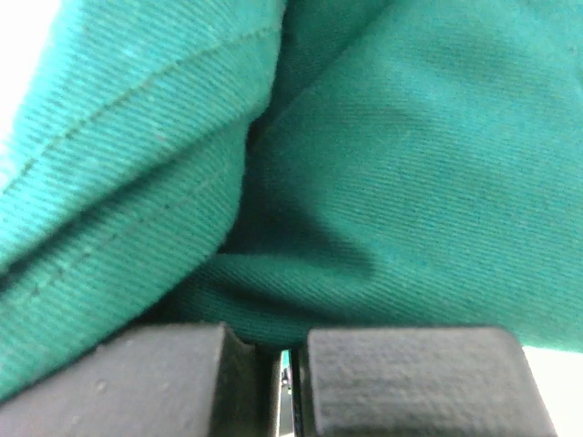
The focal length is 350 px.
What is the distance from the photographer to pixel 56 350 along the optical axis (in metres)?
0.03

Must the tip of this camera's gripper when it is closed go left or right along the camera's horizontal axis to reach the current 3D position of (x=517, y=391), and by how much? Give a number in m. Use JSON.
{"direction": "right", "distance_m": 0.021}

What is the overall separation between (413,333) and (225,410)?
0.75 inches

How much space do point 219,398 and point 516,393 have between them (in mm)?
26

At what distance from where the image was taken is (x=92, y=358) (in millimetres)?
33

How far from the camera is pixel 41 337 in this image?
35mm

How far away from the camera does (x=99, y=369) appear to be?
3.2 cm

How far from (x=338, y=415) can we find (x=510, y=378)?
0.053ft

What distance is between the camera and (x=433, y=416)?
2.9cm

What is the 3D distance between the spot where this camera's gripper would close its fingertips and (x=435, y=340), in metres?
0.12

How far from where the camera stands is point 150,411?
3.0 centimetres

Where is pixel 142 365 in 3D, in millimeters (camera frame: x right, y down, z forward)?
(-13, 14, 32)

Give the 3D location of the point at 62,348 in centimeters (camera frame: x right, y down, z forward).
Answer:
(-2.1, 1.2, 3.3)

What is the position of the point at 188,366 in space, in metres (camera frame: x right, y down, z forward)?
(-0.009, 0.014, 0.032)

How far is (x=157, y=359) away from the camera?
0.107 feet

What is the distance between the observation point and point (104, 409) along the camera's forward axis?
0.03 meters

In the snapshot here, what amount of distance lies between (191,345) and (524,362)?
31 millimetres

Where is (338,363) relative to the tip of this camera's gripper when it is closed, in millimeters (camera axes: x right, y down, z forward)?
(6, -7, -116)

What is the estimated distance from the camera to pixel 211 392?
1.23 inches
